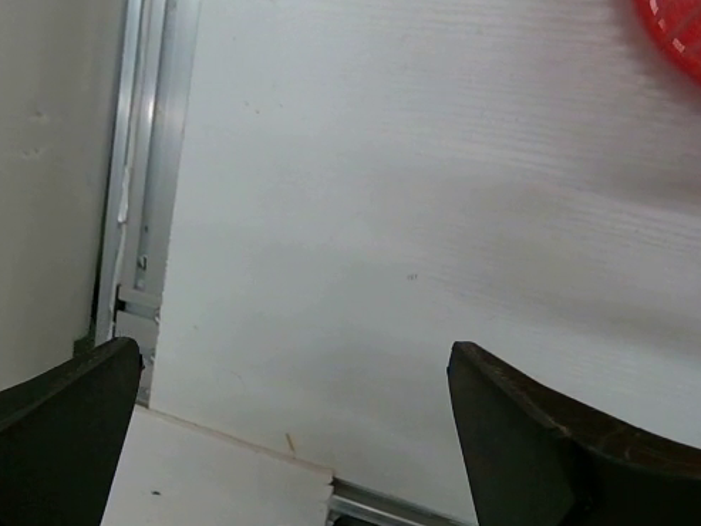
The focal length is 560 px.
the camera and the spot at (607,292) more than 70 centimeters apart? No
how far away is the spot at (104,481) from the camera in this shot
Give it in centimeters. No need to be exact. 12 centimeters
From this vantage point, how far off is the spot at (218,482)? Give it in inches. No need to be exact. 14 inches
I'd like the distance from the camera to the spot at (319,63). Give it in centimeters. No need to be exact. 31 centimeters
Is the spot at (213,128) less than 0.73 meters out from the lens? Yes
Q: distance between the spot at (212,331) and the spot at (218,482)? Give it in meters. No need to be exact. 0.10 meters
